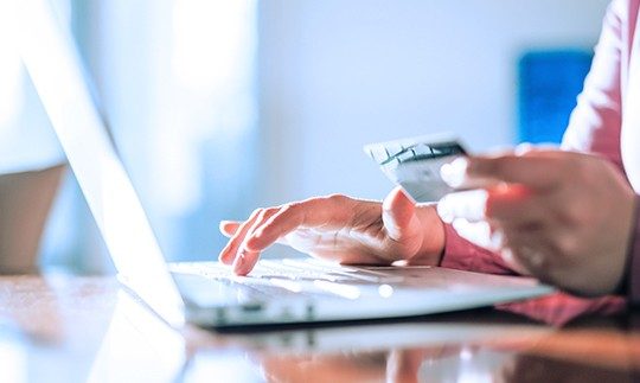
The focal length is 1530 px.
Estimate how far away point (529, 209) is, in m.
0.91
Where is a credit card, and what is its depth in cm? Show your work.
Pixel: (417, 164)
Opposite edges: (365, 152), (465, 154)
Apparent span = sqrt((465 - 365)^2 + (154 - 152)^2) = 100 px
Actual span ≈ 6.0 cm
Depth = focal length * actual span / apparent span = 1530 * 6.0 / 100 = 91.8 cm
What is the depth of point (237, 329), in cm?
86.8
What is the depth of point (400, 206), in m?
1.14
